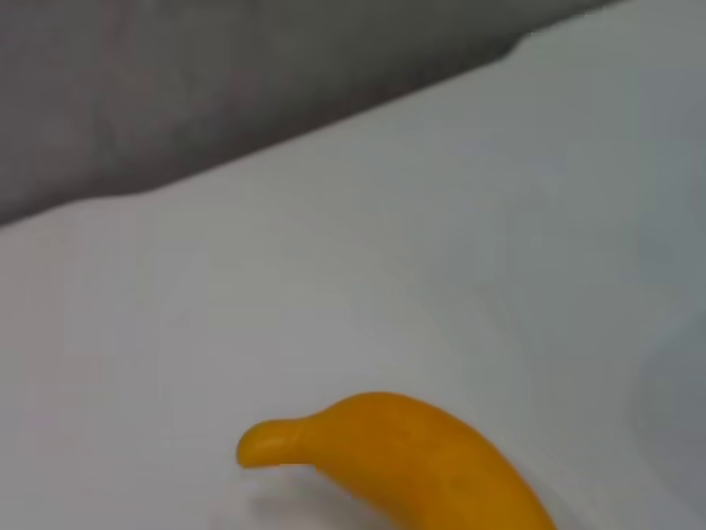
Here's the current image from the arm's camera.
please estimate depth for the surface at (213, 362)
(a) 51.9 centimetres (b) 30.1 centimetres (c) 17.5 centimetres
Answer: (b)
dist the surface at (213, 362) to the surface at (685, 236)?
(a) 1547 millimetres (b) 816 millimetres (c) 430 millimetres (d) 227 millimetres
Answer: (d)
